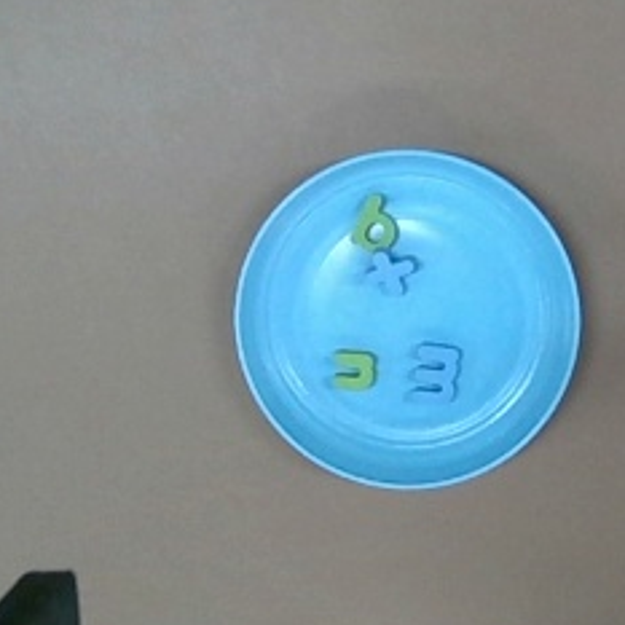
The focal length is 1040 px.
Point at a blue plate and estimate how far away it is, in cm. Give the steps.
Location: (497, 258)
Edge pixels: (234, 320), (580, 320)
Apparent size = 580 − 234 = 346 px
True size ≈ 20.1 cm
Distance from the camera = focal length × true size ÷ apparent size = 1040 × 20.1 ÷ 346 = 60.4 cm
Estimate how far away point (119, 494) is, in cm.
64.2
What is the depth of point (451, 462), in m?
0.618
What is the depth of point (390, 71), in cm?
60.9
